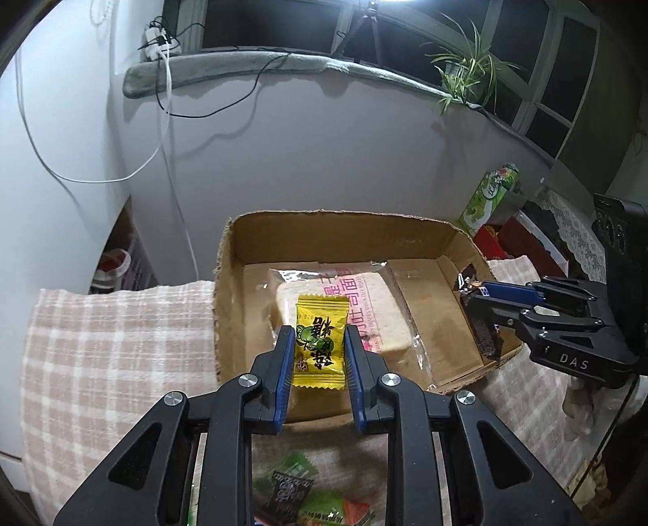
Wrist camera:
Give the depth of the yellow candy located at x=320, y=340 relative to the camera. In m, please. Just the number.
0.117

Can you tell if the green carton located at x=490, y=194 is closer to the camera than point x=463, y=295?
no

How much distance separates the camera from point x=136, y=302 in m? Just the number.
0.194

